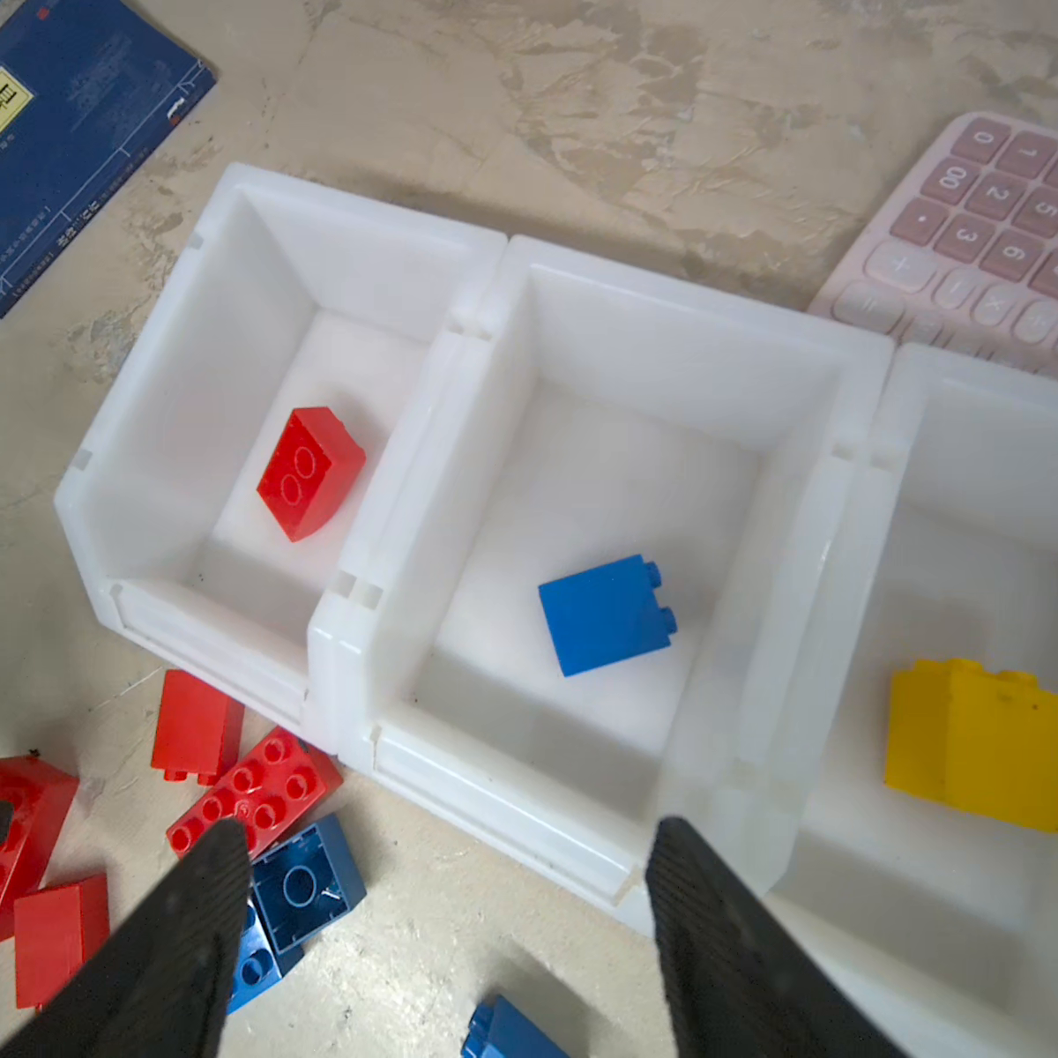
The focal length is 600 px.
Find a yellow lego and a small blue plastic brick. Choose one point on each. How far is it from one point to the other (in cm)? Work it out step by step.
Yellow lego: pixel (972, 725), depth ≈ 18.3 cm
Small blue plastic brick: pixel (608, 622), depth ≈ 21.2 cm
Offset in the image plane ≈ 10.8 cm
Depth offset = 21.2 − 18.3 = 2.9 cm
Total distance = √(offset in the image plane² + depth offset²) = √(10.8² + 2.9²) = 11.2 cm
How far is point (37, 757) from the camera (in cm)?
27.9
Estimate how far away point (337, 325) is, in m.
0.30
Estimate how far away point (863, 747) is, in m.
0.21
